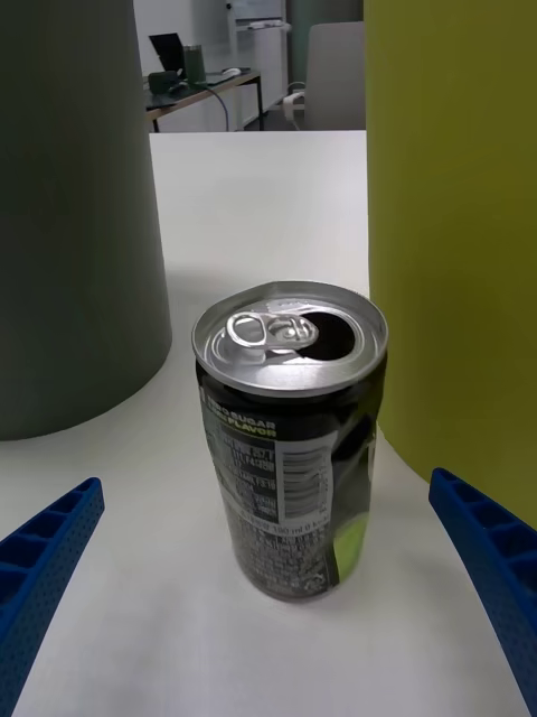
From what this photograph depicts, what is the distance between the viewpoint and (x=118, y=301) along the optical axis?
22.8cm

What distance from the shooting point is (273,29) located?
3939mm

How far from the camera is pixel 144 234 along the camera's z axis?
23.5 cm

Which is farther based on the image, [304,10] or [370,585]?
[304,10]

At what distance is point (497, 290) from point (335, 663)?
0.418 ft

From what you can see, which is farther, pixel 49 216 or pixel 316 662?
pixel 49 216

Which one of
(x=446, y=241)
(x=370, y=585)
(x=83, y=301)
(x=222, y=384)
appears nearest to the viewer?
(x=222, y=384)

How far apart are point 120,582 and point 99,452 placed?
0.07m

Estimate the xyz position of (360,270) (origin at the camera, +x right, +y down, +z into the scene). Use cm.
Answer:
(8.1, -7.6, 36.6)

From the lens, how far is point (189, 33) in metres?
3.20

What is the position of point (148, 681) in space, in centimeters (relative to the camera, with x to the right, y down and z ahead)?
(-3.8, 10.4, 14.2)

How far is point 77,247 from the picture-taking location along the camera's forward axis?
197 millimetres

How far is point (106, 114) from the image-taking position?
18.6 cm

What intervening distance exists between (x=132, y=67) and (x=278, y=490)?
0.657ft

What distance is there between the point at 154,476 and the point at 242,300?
0.12 metres

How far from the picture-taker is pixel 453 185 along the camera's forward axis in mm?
117

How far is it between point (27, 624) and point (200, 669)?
7.4cm

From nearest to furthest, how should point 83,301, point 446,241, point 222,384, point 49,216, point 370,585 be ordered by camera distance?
1. point 222,384
2. point 446,241
3. point 370,585
4. point 49,216
5. point 83,301

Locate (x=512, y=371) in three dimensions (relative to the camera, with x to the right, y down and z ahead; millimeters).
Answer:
(76, 3, 133)

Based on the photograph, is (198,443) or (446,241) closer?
(446,241)

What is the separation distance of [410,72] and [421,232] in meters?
0.04

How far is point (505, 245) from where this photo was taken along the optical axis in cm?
11.4

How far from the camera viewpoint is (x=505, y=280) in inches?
4.67
